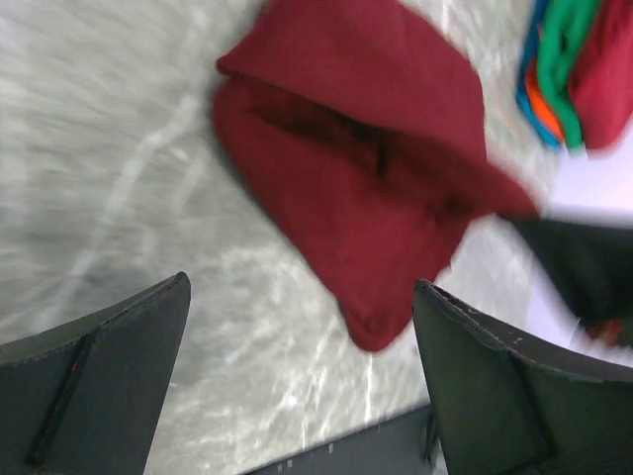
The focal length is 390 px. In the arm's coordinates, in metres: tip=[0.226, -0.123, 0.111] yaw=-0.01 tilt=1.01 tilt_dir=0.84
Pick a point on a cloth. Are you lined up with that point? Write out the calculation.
Cloth: at (348, 109)
Where the gripper would land if lowered vertically: (176, 246)
Gap right in the image ≈ 0.074 m
Gap up in the image ≈ 0.076 m
Image right, in the arm's axes = (cos(yaw), sin(yaw)) = (cos(-0.01), sin(-0.01)) = (1.000, -0.010)
Image up, in the arm's axes = (-sin(yaw), cos(yaw)) = (0.010, 1.000)
Move = gap right × image right + gap up × image up = 0.074 × (1.000, -0.010) + 0.076 × (0.010, 1.000) = (0.075, 0.075) m
New position = tip + move = (0.226, -0.123) + (0.075, 0.075) = (0.301, -0.048) m
Distance to move = √(0.075² + 0.075²) = 0.106 m
Lined up (within 0.02 m)? 0.106 ≥ 0.02, so no
